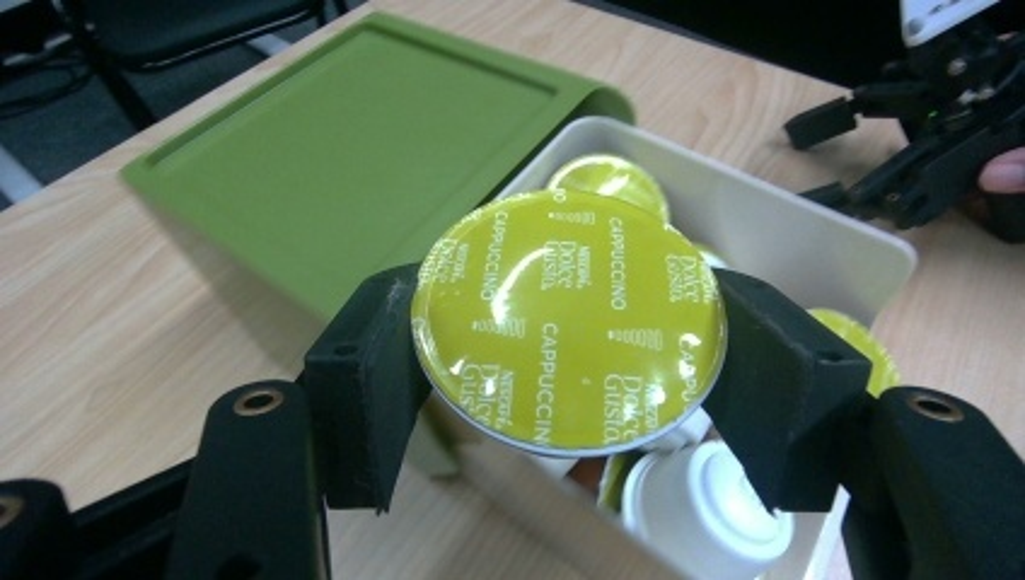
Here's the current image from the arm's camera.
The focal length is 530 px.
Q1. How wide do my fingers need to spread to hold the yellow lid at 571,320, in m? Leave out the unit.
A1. 0.054

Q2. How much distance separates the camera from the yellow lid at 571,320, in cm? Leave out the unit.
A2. 9.1

